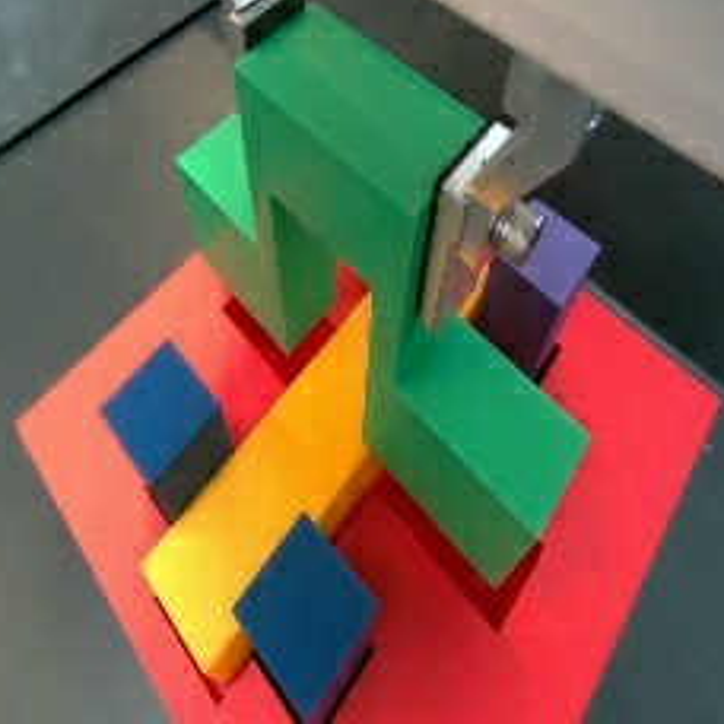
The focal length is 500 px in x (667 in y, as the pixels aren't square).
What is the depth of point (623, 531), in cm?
19.8
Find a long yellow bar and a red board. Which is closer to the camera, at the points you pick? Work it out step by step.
Long yellow bar: pixel (306, 455), depth ≈ 18.6 cm
Red board: pixel (649, 420), depth ≈ 21.9 cm
Depths: 18.6 < 21.9
Closer: long yellow bar
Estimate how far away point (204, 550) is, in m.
0.170
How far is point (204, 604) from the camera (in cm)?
16.3
